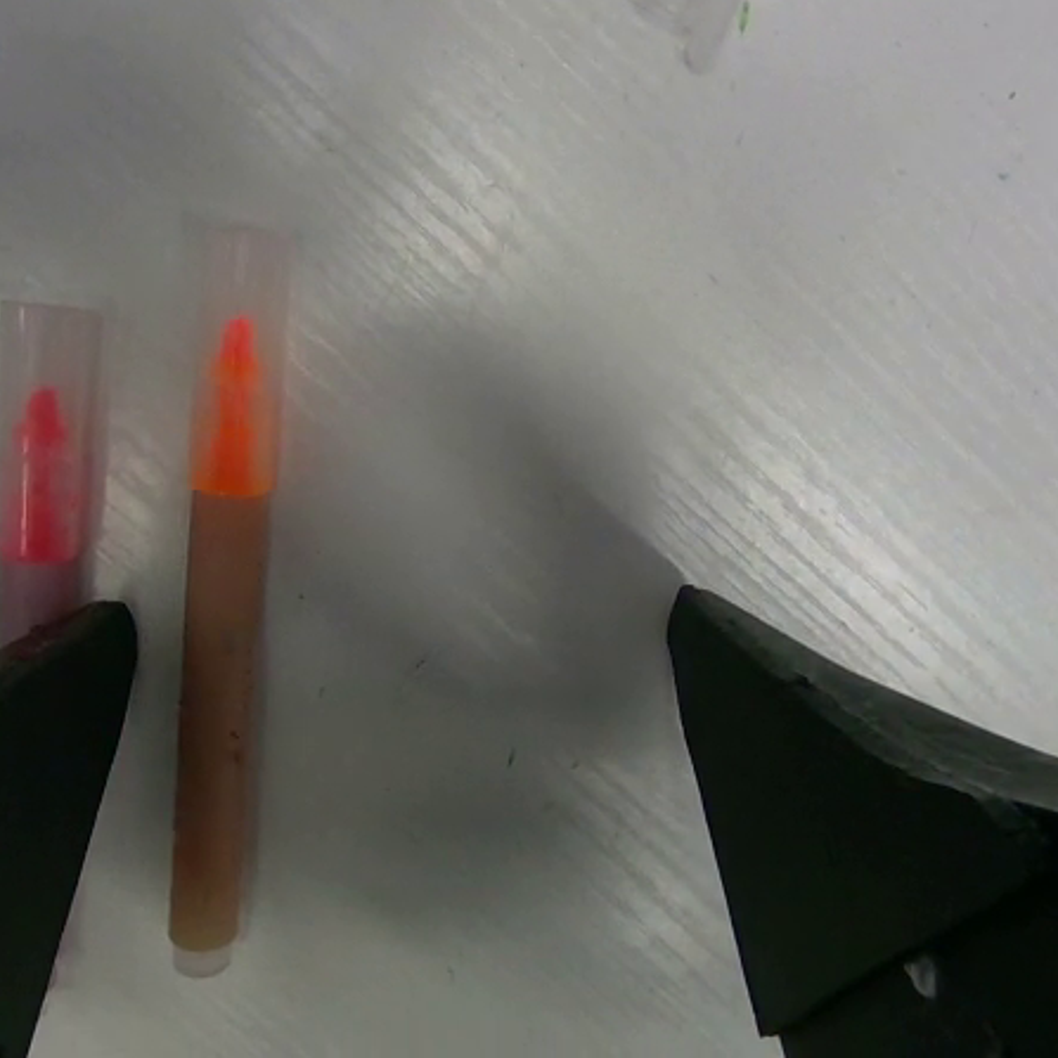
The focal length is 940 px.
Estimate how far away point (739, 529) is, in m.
0.147
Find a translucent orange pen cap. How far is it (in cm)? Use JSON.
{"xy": [235, 405], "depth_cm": 14.3}
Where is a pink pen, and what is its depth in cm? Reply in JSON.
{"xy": [46, 342], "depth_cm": 14.2}
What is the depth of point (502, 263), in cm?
14.1
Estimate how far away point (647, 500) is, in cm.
14.6
